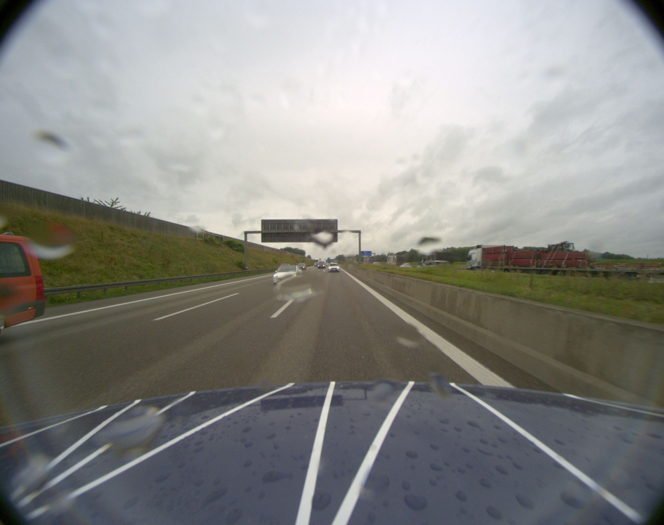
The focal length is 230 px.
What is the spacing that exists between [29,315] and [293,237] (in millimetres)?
38693

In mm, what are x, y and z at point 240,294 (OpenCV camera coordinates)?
(-5309, 1683, 13351)

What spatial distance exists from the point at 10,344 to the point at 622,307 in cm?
1143

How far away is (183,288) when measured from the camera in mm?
17546

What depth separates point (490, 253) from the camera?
83.4 feet

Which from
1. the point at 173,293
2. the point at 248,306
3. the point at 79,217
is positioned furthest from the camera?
the point at 79,217

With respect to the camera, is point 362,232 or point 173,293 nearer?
point 173,293

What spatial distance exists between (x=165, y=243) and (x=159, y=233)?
4.99 metres

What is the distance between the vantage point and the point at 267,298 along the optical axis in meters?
11.3

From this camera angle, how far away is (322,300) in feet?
33.7

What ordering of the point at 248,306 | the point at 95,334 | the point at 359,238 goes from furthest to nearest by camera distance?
1. the point at 359,238
2. the point at 248,306
3. the point at 95,334

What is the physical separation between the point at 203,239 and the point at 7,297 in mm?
40253

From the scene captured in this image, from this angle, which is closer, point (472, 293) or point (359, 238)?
point (472, 293)

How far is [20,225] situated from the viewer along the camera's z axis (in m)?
15.9

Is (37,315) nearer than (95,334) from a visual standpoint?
Yes

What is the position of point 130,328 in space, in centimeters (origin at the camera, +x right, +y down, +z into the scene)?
(-569, 178, 653)

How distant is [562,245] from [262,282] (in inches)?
963

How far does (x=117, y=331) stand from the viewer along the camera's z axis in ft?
20.7

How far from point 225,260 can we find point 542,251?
4059cm

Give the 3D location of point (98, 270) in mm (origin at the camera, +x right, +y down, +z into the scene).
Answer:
(-17394, 404, 17248)

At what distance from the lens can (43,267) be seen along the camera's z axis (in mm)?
5606

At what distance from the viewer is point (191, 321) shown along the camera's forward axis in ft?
23.3

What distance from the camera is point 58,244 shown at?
17493mm
